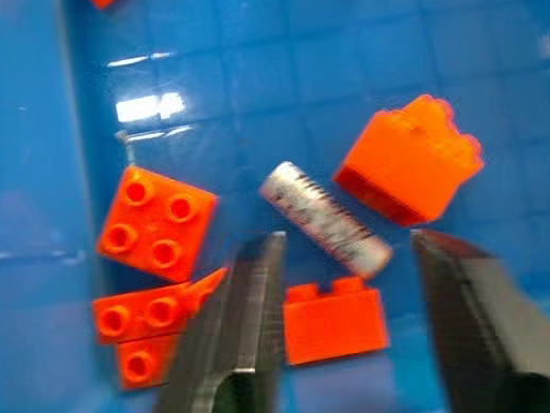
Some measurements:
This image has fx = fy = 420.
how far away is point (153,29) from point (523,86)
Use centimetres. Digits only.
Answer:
14.3
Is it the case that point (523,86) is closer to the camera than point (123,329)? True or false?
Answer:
false
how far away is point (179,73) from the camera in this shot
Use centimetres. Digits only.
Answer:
16.0
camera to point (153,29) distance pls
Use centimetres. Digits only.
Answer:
16.2
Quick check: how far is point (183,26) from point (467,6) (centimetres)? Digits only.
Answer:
11.1
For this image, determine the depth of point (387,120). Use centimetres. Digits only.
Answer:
12.8
